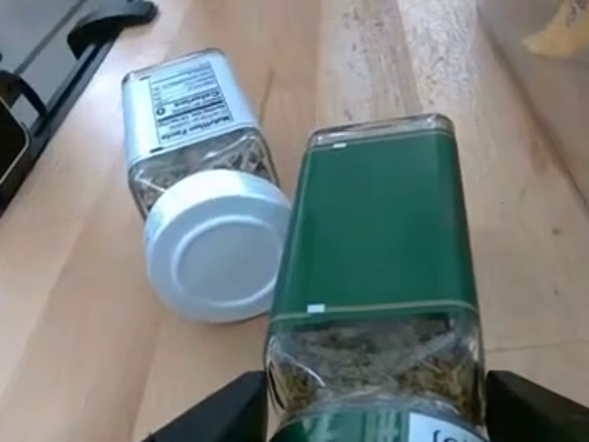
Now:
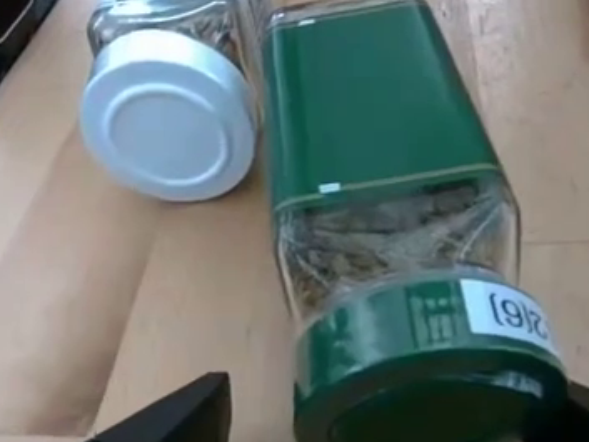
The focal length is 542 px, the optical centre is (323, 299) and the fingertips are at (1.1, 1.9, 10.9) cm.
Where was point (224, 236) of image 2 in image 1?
[249, 347]
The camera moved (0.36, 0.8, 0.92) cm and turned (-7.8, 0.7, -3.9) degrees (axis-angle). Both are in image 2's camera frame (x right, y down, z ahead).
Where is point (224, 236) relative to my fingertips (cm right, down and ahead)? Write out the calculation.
In image 1: (249, 347)
Lens distortion: small
Without the rotation = (249, 347) rotated by (7.8, -0.7, 3.9) degrees = (242, 268)
Disparity in y = 268 - 236 = 32 px
Pixels from centre = 268 - 299 = -31 px
Depth = (focal length * move down - pixels from centre * move ahead) / disparity = (542 * 0.8 - (-31) * 0.92) / 32 = (433.6 - (-28.52)) / 32 = 462.12 / 32 = 14.4 cm
Right of the camera = (x - centre x) * depth / focal length = (224 - 323) * 14.4 / 542 = -2.6 cm
Down from the camera = (y - centre y) * depth / focal length = (236 - 299) * 14.4 / 542 = -1.7 cm
Offset = (right, down, depth) - fingertips = (-2.6, -1.7, 14.4) - (1.1, 1.9, 10.9) = (-3.7, -3.6, 3.5) cm
Between the fingers? no
